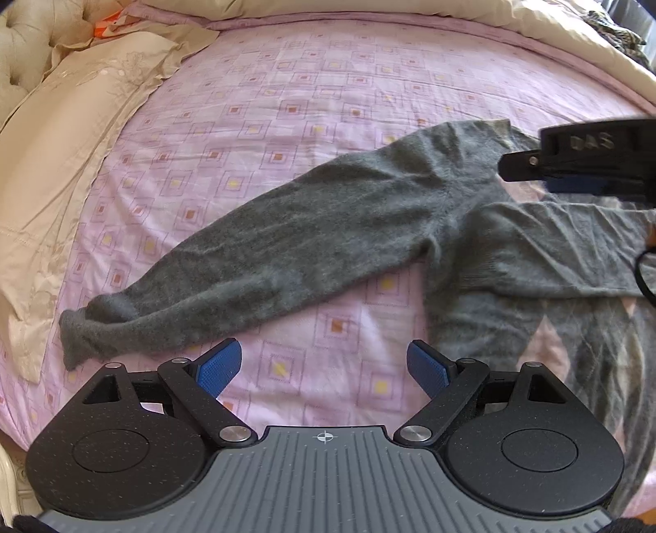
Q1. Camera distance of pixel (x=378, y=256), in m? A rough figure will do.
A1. 0.26

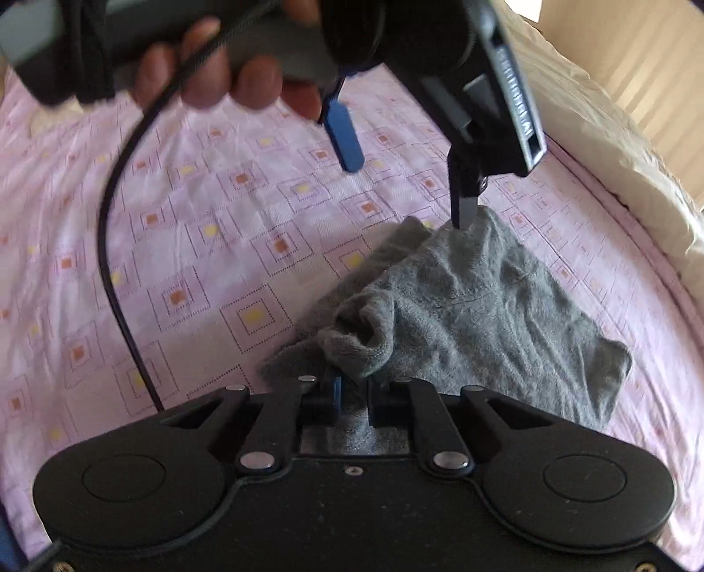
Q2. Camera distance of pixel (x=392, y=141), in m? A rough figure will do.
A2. 0.36

